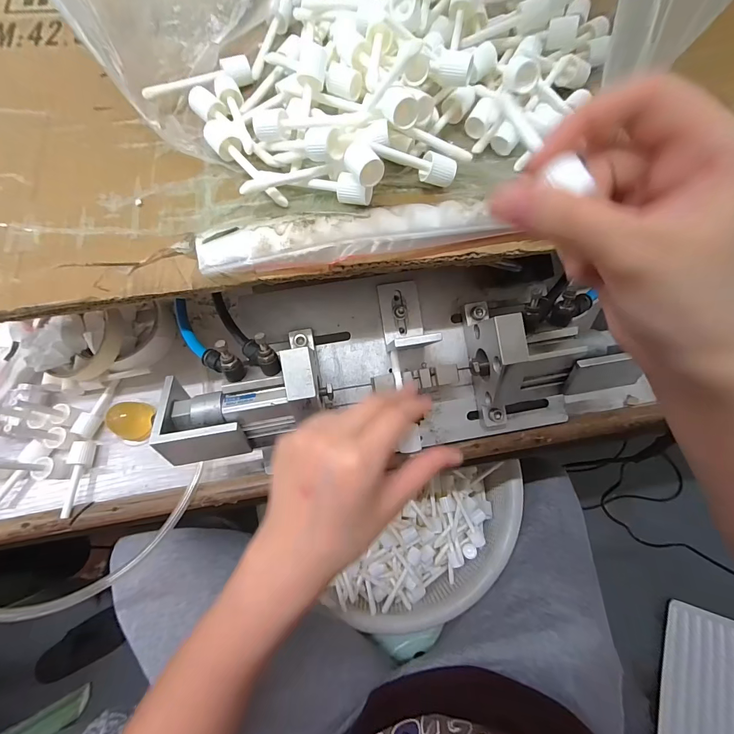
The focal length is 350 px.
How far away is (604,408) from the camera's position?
344mm

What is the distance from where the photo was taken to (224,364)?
241mm

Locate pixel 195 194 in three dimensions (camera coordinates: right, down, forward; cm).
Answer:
(-12.6, -12.6, 25.4)

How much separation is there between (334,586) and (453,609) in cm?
15.3

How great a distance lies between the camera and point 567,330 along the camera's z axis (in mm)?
258

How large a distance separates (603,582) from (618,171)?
1.222 metres

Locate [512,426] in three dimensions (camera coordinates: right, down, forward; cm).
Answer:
(13.3, 5.5, 31.8)

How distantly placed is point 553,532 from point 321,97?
54.0 cm

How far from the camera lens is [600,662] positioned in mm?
372

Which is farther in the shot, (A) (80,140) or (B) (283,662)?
(B) (283,662)

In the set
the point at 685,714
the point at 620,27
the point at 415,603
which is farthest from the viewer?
the point at 685,714

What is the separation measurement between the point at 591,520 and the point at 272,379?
44.95 inches

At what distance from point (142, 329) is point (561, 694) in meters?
0.561

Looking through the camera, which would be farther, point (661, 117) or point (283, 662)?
point (283, 662)

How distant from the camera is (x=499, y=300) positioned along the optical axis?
32.3cm

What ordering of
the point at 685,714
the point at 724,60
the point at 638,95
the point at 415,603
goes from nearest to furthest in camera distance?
the point at 638,95 < the point at 724,60 < the point at 415,603 < the point at 685,714

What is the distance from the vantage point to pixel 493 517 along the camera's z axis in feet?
1.628

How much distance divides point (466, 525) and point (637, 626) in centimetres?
84.1

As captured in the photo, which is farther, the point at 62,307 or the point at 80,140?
the point at 80,140

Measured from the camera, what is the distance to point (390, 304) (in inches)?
12.18

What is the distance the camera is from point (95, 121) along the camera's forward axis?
27.6 cm

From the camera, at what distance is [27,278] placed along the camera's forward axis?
0.236m

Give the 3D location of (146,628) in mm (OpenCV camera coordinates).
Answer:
(-208, 248, 328)
